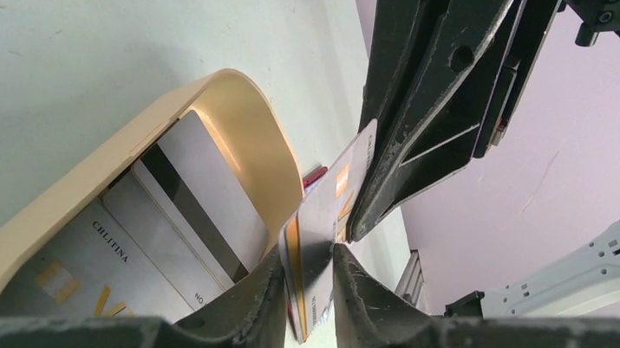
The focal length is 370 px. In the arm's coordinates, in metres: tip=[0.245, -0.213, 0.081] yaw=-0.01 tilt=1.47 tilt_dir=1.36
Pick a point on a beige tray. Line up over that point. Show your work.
Beige tray: at (226, 99)
Where the gripper would land: (310, 250)
Error right in the picture ≈ -0.005 m
Error up in the picture ≈ 0.096 m
Picture right, in the arm's axes = (cos(yaw), sin(yaw)) = (cos(-0.01), sin(-0.01)) = (1.000, -0.010)
Picture up, in the arm's axes = (-sin(yaw), cos(yaw)) = (0.010, 1.000)
Move = error right × picture right + error up × picture up = -0.005 × (1.000, -0.010) + 0.096 × (0.010, 1.000) = (-0.004, 0.096) m
Target = tip + move = (0.245, -0.213) + (-0.004, 0.096) = (0.241, -0.117) m
Length of the move = √((-0.004)² + 0.096²) = 0.096 m
Lined up already (within 0.02 m)? 0.096 ≥ 0.02, so no
